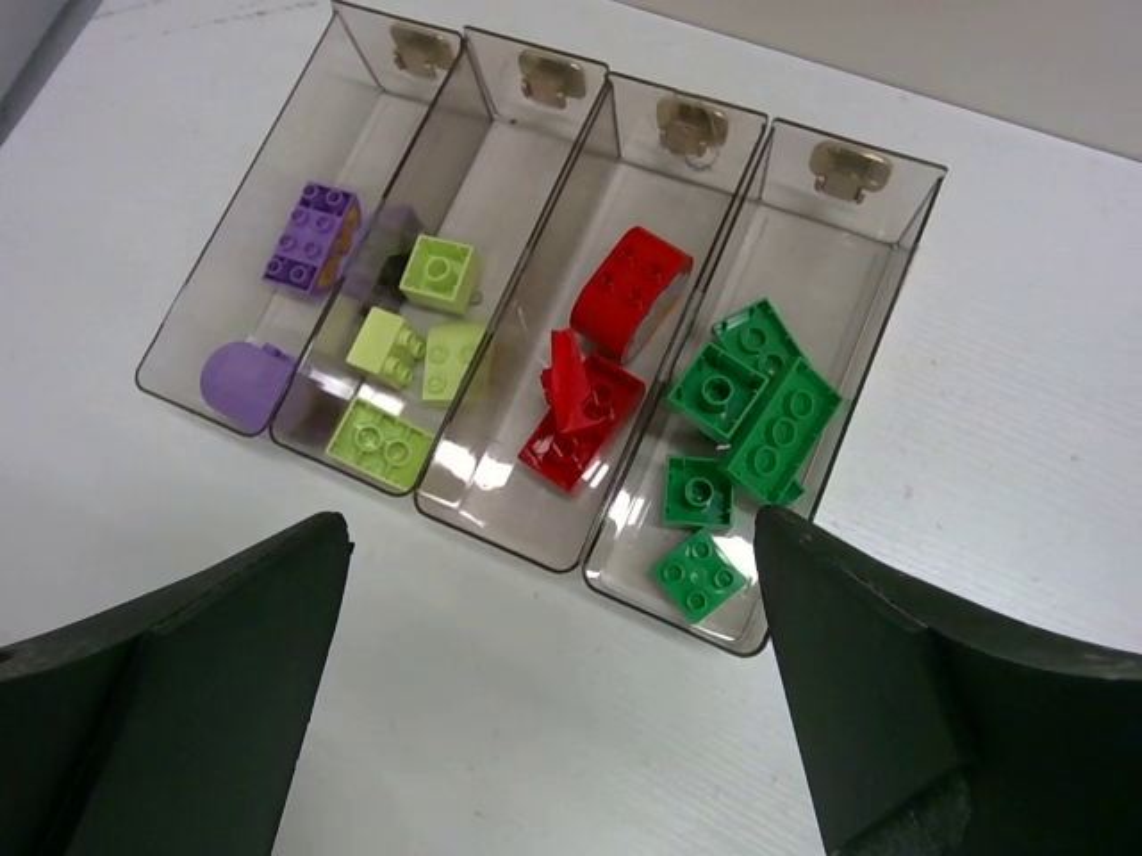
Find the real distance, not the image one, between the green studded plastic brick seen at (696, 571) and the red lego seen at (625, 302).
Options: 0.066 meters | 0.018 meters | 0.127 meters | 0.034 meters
0.127 meters

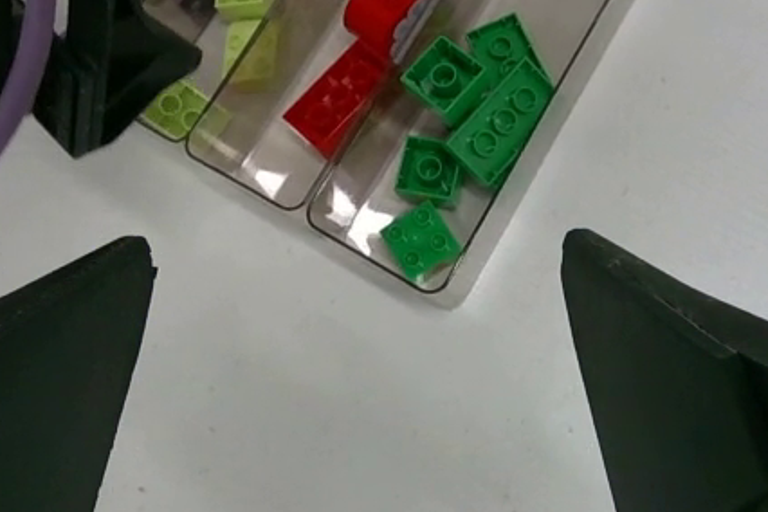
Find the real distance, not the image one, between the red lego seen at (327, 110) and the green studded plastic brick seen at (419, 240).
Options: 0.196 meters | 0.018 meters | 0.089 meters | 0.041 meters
0.089 meters

